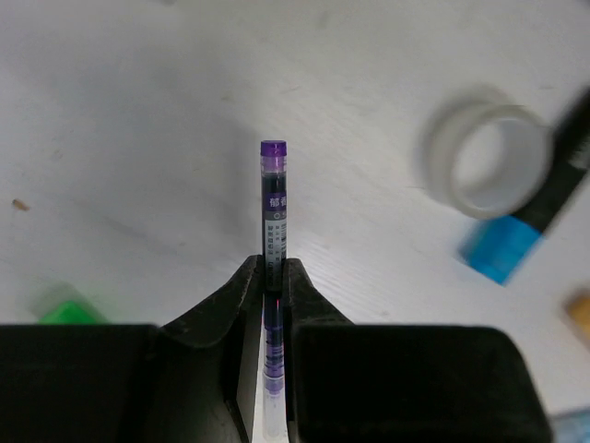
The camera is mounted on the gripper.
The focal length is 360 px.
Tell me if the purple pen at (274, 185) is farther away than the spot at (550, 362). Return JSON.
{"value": false}
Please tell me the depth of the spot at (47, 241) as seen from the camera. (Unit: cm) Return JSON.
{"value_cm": 16.6}
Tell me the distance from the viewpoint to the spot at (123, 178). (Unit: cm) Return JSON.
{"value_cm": 16.2}
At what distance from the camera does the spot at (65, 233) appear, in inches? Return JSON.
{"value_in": 6.5}
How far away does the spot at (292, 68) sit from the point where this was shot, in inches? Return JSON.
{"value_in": 6.2}
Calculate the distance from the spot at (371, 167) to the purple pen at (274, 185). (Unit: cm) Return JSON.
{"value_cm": 6.9}
